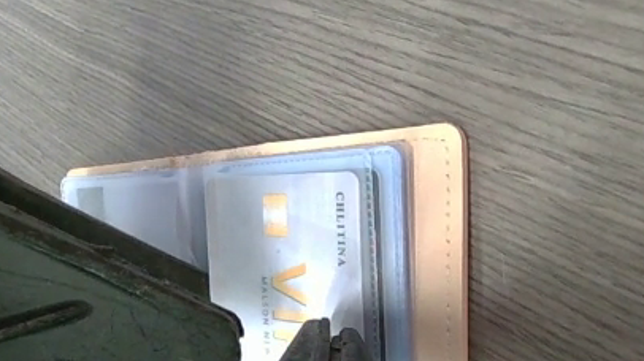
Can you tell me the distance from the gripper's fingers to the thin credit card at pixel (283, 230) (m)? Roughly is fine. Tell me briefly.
0.03m, roughly.
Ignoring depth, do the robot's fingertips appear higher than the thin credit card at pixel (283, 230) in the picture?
No.
